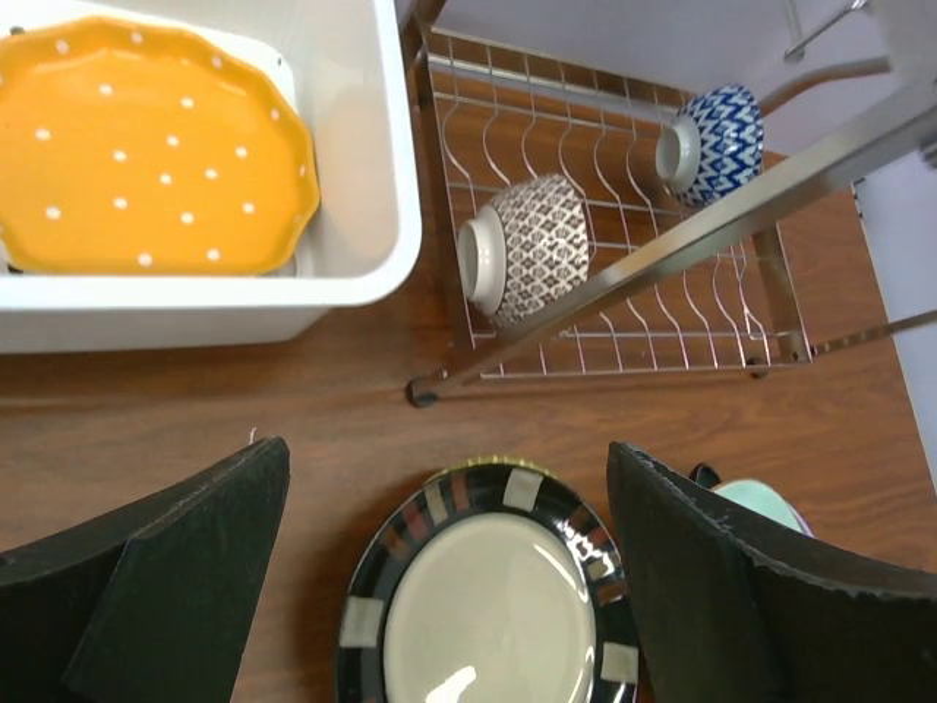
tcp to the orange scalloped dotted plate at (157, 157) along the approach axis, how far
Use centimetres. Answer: 24.7 cm.
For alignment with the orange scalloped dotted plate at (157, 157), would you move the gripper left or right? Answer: Left.
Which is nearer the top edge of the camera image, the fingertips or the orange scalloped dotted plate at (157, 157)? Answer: The orange scalloped dotted plate at (157, 157).
